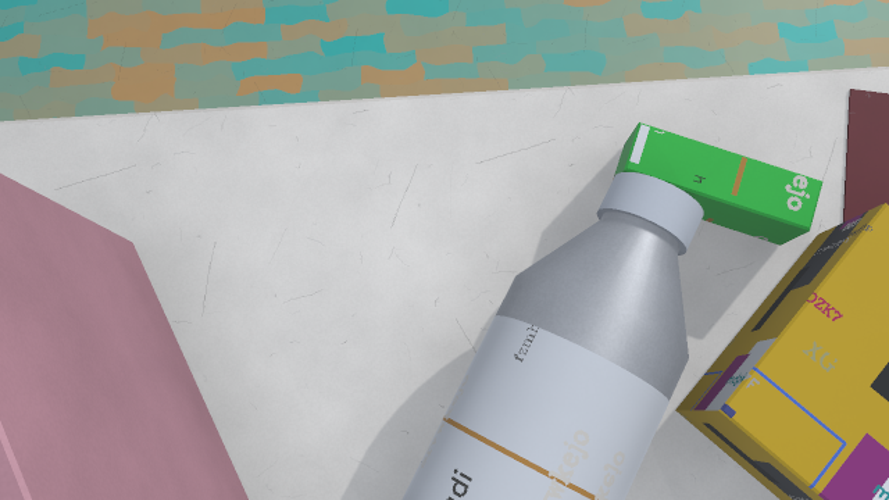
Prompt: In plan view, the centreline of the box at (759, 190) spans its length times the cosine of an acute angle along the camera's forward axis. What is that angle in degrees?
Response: about 69 degrees

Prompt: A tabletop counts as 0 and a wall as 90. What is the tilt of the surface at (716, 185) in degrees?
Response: about 0 degrees

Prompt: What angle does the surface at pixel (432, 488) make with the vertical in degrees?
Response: about 37 degrees

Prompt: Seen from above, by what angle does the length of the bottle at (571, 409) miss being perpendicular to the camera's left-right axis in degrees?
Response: about 29 degrees

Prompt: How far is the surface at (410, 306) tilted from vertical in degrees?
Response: about 90 degrees

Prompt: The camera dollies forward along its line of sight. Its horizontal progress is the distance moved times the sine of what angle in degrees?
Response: about 11 degrees

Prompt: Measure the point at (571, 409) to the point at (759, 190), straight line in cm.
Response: about 10cm

